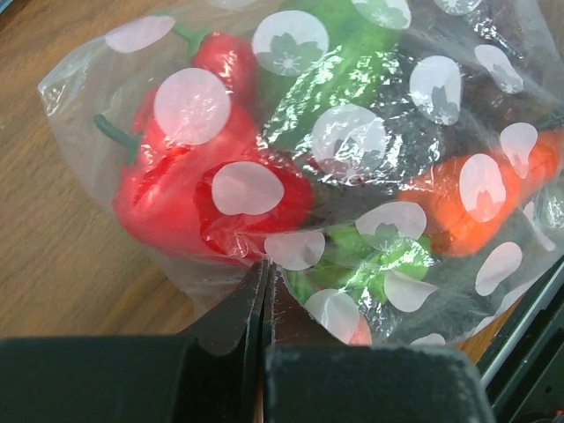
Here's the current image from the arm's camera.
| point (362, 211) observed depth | 13.6 cm |
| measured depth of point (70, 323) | 18.4 cm |
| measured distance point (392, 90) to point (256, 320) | 9.8 cm |
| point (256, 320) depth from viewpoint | 8.6 cm |
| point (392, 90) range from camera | 13.0 cm |
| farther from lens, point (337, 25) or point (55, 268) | point (55, 268) |
